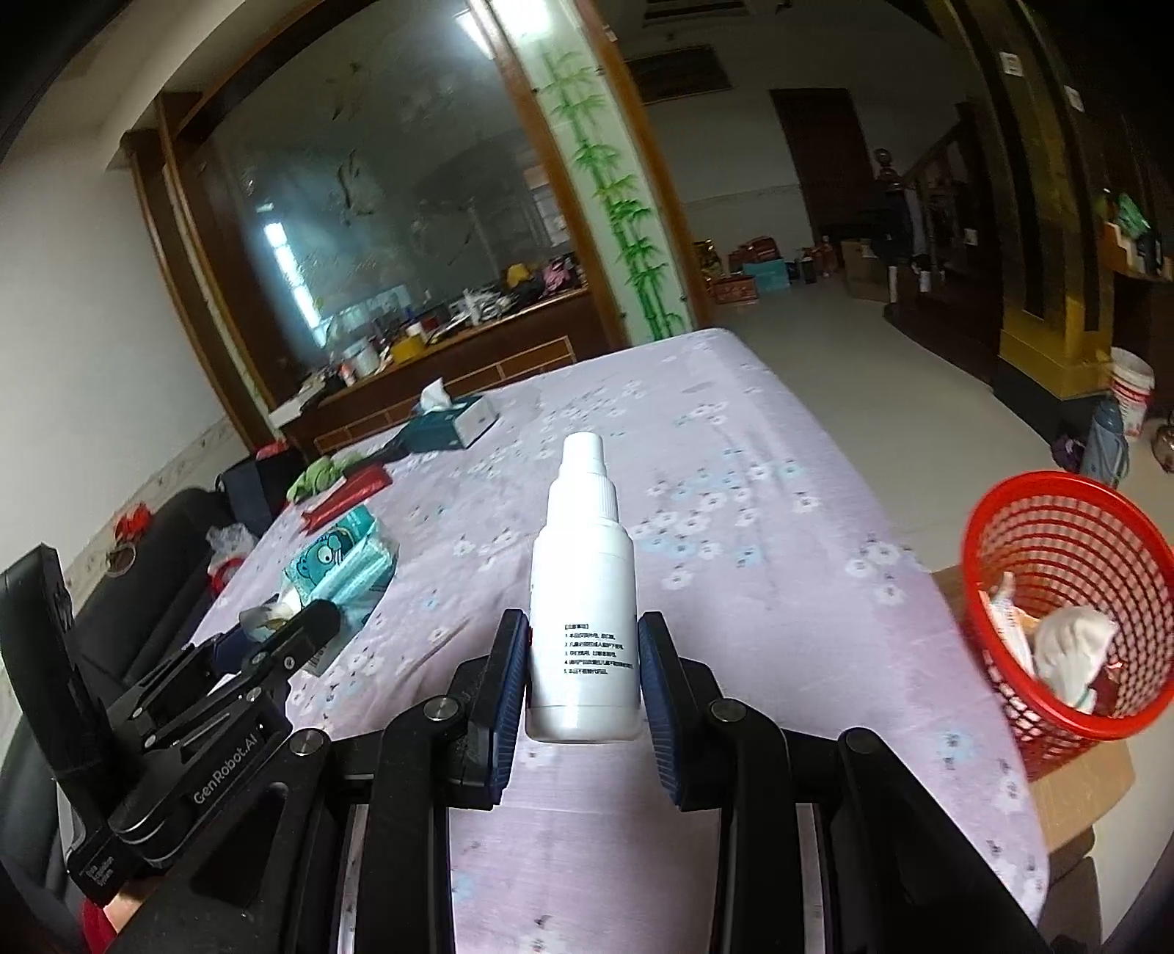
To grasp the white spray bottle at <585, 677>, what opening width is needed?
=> 2.7 centimeters
